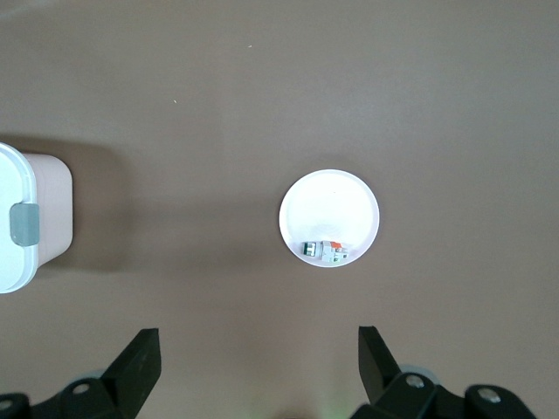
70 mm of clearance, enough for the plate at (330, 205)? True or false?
false

